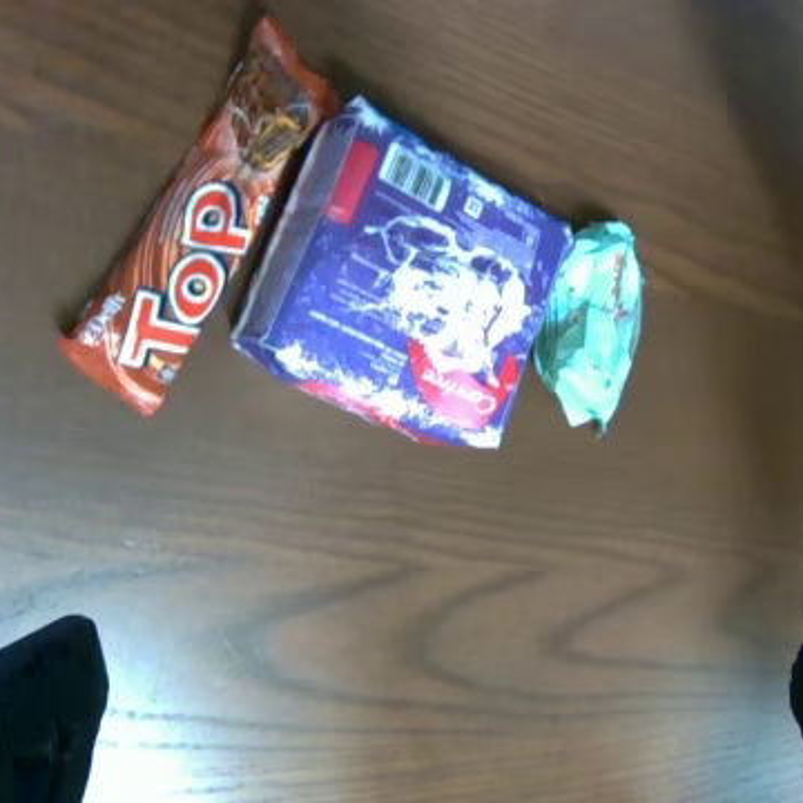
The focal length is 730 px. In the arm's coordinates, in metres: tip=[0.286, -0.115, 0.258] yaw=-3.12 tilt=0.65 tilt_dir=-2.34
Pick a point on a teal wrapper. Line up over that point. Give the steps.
Teal wrapper: pixel (587, 337)
Where the gripper would land: (165, 466)
Gap right in the image ≈ 0.202 m
Gap up in the image ≈ 0.065 m
Image right, in the arm's axes = (cos(yaw), sin(yaw)) = (cos(-3.12), sin(-3.12)) = (-1.000, -0.022)
Image up, in the arm's axes = (-sin(yaw), cos(yaw)) = (0.022, -1.000)
Move = gap right · image right + gap up · image up = 0.202 · (-1.000, -0.022) + 0.065 · (0.022, -1.000) = (-0.201, -0.069) m
Goal = tip + move = (0.286, -0.115) + (-0.201, -0.069) = (0.085, -0.184) m
Length of the move = √((-0.201)² + (-0.069)²) = 0.213 m
Lined up already (within 0.02 m)? 0.213 ≥ 0.02, so no
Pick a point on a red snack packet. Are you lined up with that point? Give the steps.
Red snack packet: pixel (126, 344)
Where the gripper would land: (165, 466)
Gap right in the image ≈ -0.019 m
Gap up in the image ≈ 0.054 m
Image right, in the arm's axes = (cos(yaw), sin(yaw)) = (cos(-3.12), sin(-3.12)) = (-1.000, -0.022)
Image up, in the arm's axes = (-sin(yaw), cos(yaw)) = (0.022, -1.000)
Move = gap right · image right + gap up · image up = -0.019 · (-1.000, -0.022) + 0.054 · (0.022, -1.000) = (0.020, -0.054) m
Goal = tip + move = (0.286, -0.115) + (0.020, -0.054) = (0.306, -0.169) m
Length of the move = √(0.020² + (-0.054)²) = 0.058 m
Lined up (within 0.02 m)? 0.058 ≥ 0.02, so no
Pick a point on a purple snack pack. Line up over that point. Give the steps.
Purple snack pack: pixel (400, 291)
Where the gripper would land: (165, 466)
Gap right in the image ≈ 0.088 m
Gap up in the image ≈ 0.079 m
Image right, in the arm's axes = (cos(yaw), sin(yaw)) = (cos(-3.12), sin(-3.12)) = (-1.000, -0.022)
Image up, in the arm's axes = (-sin(yaw), cos(yaw)) = (0.022, -1.000)
Move = gap right · image right + gap up · image up = 0.088 · (-1.000, -0.022) + 0.079 · (0.022, -1.000) = (-0.086, -0.081) m
Goal = tip + move = (0.286, -0.115) + (-0.086, -0.081) = (0.200, -0.196) m
Length of the move = √((-0.086)² + (-0.081)²) = 0.118 m
Lined up already (within 0.02 m)? 0.118 ≥ 0.02, so no
